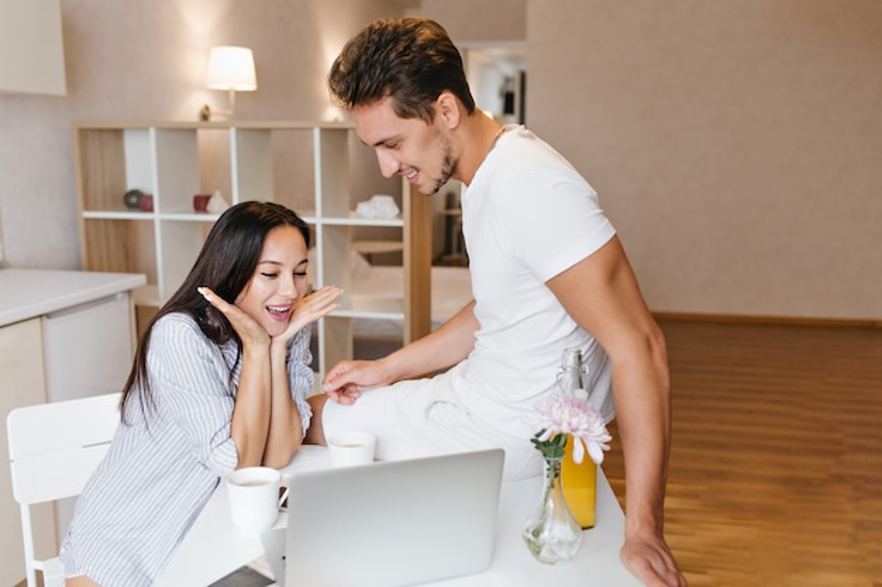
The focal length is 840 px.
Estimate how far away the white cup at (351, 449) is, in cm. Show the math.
Edge pixels: (327, 446), (375, 446)
Actual size ~ 7.5 cm
Size in the image = 375 - 327 = 48 px
Depth = focal length * actual size / size in the image = 840 * 7.5 / 48 = 131.2 cm
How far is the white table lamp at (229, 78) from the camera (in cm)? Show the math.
Edge pixels: (231, 45), (231, 119)
Actual size ~ 36.8 cm
Size in the image = 119 - 45 = 74 px
Depth = focal length * actual size / size in the image = 840 * 36.8 / 74 = 417.7 cm
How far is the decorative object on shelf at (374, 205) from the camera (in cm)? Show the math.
Edge pixels: (355, 209), (399, 209)
Actual size ~ 16.1 cm
Size in the image = 399 - 355 = 44 px
Depth = focal length * actual size / size in the image = 840 * 16.1 / 44 = 307.4 cm
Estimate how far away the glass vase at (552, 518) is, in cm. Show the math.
Edge pixels: (545, 461), (574, 556)
Actual size ~ 12.3 cm
Size in the image = sqrt((574 - 545)**2 + (556 - 461)**2) = 99 px
Depth = focal length * actual size / size in the image = 840 * 12.3 / 99 = 104.4 cm
